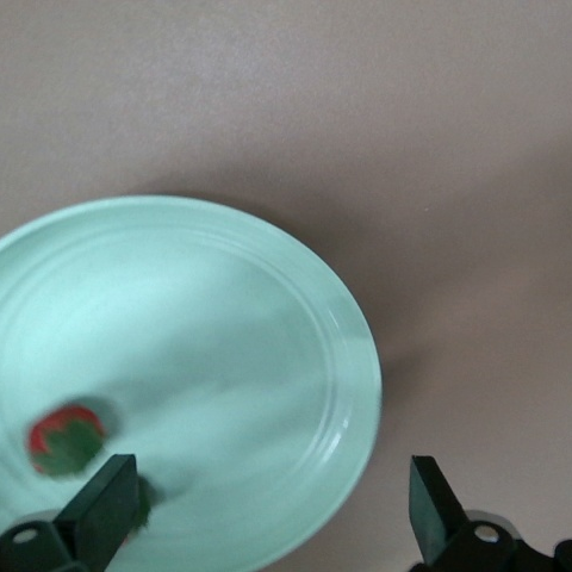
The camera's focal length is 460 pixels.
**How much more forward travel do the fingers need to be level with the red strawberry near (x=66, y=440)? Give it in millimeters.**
41 millimetres

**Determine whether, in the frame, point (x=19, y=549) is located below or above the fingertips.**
below

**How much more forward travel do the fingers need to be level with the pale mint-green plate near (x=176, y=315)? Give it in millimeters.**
52 millimetres

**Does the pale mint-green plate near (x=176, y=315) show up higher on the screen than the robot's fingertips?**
yes

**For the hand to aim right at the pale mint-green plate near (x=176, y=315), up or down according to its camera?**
up

